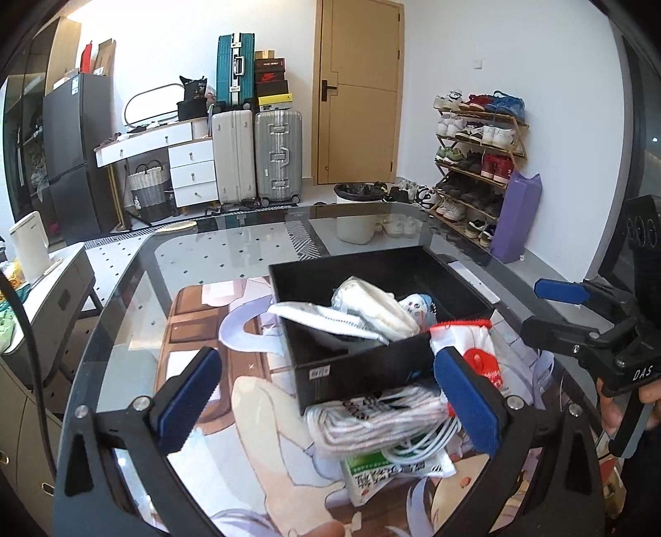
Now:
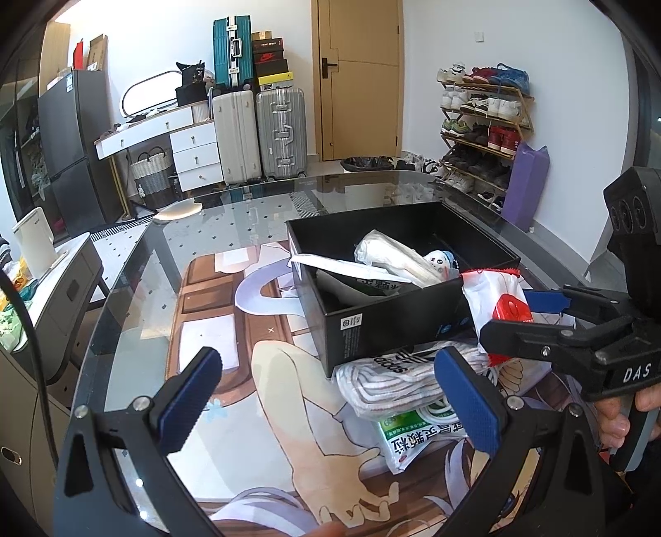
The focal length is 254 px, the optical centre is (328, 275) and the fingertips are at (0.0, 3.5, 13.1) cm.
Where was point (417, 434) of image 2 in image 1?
[379, 472]
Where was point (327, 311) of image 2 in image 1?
[297, 363]
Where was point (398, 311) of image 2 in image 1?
[367, 360]
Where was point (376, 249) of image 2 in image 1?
[352, 298]
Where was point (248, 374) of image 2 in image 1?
[228, 407]
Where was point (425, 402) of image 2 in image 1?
[388, 445]
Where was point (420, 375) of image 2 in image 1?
[381, 422]
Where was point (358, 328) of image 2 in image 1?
[327, 377]
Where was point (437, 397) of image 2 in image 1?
[399, 441]
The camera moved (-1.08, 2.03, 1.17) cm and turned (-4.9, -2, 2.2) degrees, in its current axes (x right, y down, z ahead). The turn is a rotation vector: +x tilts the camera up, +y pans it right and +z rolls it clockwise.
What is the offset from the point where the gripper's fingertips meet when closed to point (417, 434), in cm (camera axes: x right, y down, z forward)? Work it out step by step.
Match in image 1: (379, 472)
Lens distortion: too large to triangulate
Estimated depth ≈ 12.5 cm
Right of the camera ≈ 5.4 cm
Down from the camera ≈ 9.6 cm
Offset = (right, down, depth) - fingertips = (5.4, 9.6, 12.5) - (0.0, 3.5, 13.1) = (5.4, 6.1, -0.6) cm
Between the fingers? no
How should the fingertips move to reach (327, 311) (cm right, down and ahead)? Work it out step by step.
Match in image 1: (297, 363)
Lens distortion: too large to triangulate
Estimated depth ≈ 13.2 cm
Right of the camera = (x - centre x) × depth / focal length = (327 - 328) × 13.2 / 254 = -0.1 cm
Down from the camera = (y - centre y) × depth / focal length = (311 - 275) × 13.2 / 254 = 1.9 cm
Offset = (right, down, depth) - fingertips = (-0.1, 1.9, 13.2) - (0.0, 3.5, 13.1) = (-0.1, -1.6, 0.1) cm
Between the fingers? maybe
